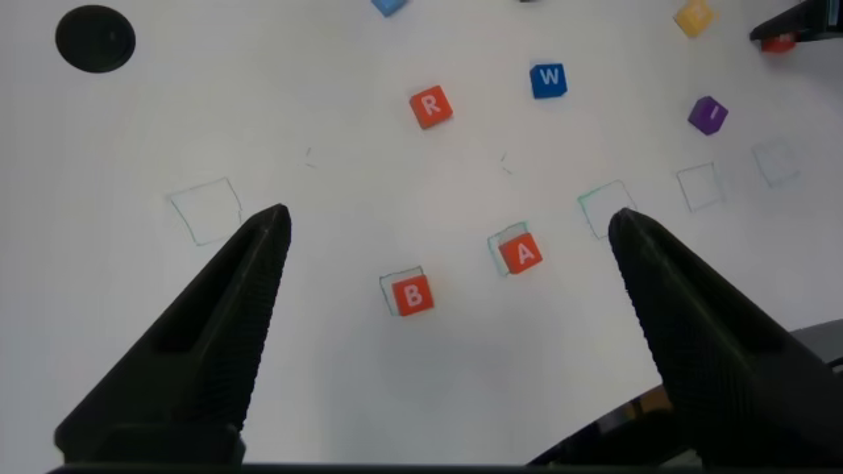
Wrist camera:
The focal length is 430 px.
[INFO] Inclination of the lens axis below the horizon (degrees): 76°
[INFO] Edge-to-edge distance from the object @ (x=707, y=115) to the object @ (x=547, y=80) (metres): 0.15 m
